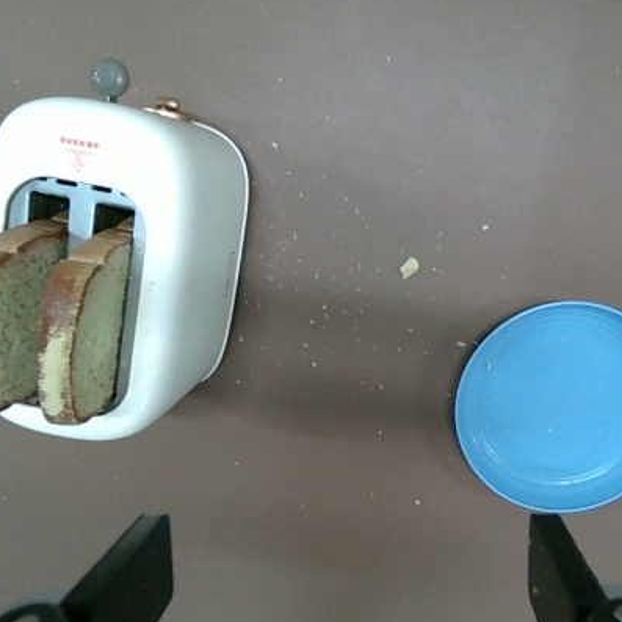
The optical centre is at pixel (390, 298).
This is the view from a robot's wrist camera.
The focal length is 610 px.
Vector, fingertips to the toaster, camera axes x right, y down, z forward, inches.
Answer: (-6.3, -5.7, 7.9)
